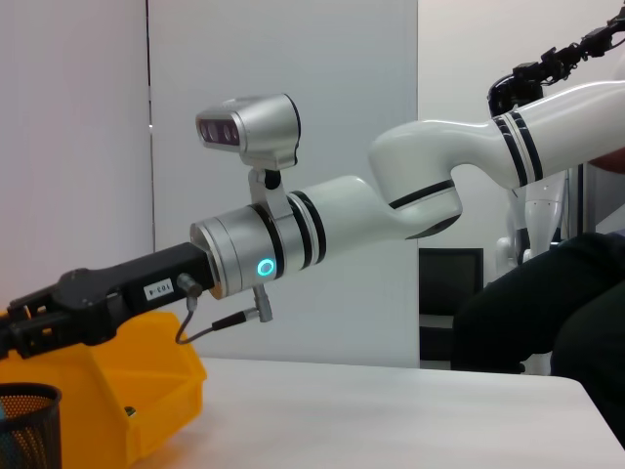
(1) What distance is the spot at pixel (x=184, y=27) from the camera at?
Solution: Approximately 86.6 cm
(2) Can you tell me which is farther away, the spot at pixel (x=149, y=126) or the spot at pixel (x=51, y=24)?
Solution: The spot at pixel (x=149, y=126)
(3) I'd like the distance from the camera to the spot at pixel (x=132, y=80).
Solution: Approximately 84.1 cm
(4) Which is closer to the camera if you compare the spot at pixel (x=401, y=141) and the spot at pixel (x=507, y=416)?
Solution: The spot at pixel (x=401, y=141)
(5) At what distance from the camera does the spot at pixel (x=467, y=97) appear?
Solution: Approximately 249.1 cm
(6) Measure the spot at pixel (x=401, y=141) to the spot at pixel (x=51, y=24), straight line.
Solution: Approximately 43.5 cm
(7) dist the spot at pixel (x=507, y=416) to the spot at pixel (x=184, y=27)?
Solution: Approximately 66.8 cm
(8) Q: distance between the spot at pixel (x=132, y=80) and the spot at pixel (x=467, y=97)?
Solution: Approximately 192.0 cm
